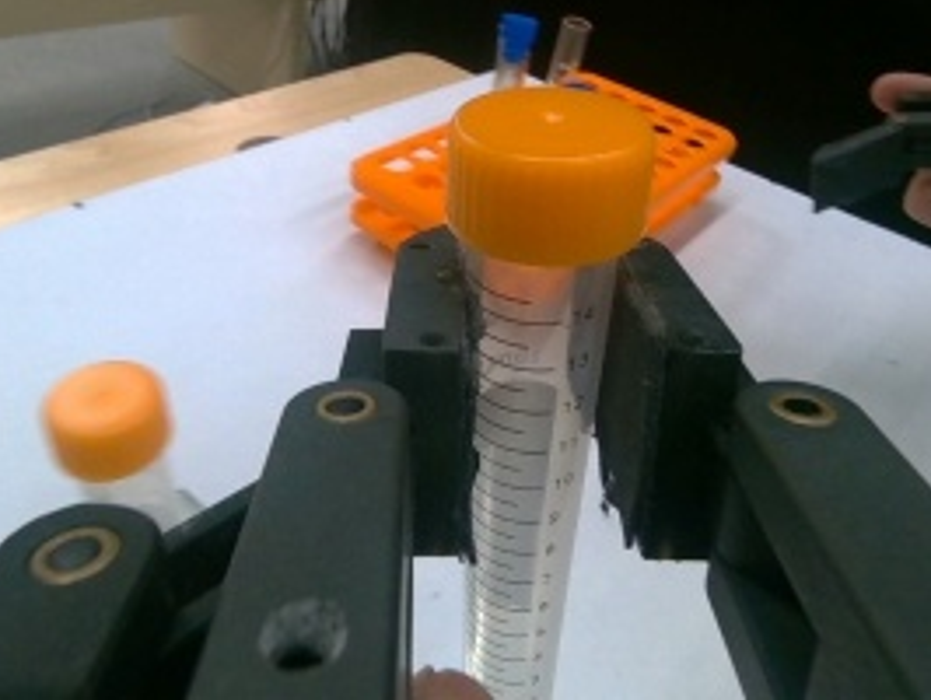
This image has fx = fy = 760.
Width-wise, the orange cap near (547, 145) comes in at 22 mm.
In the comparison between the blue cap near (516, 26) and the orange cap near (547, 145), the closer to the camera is the orange cap.
